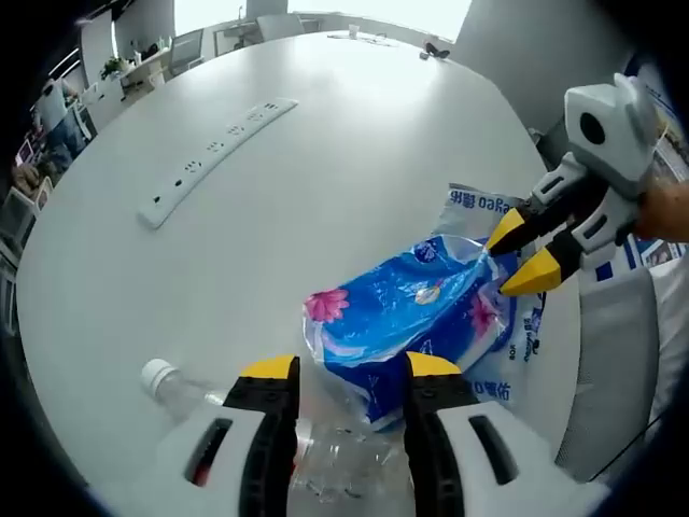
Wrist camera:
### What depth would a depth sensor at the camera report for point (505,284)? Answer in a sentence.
In this image, the depth of point (505,284) is roughly 13.2 centimetres.

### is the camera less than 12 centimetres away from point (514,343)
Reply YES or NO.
NO

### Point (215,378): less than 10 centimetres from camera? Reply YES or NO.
NO

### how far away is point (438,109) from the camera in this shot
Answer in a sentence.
Measured from the camera, point (438,109) is 39.5 centimetres away.

